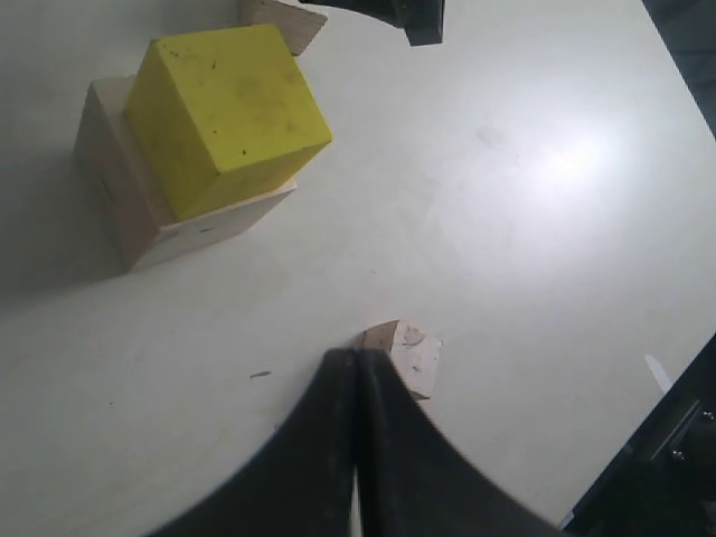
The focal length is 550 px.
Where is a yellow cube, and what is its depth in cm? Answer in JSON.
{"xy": [225, 118], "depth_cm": 22.5}
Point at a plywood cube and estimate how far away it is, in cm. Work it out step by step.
Location: (414, 351)
Edges: (381, 325), (436, 376)
Size in pixels = sqrt((436 - 381)**2 + (376 - 325)**2) = 75 px
Physical size ~ 4.9 cm
Depth = focal length * physical size / size in pixels = 550 * 4.9 / 75 = 35.9 cm
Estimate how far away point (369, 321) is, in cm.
39.7
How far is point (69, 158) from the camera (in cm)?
32.3
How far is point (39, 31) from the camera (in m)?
0.336
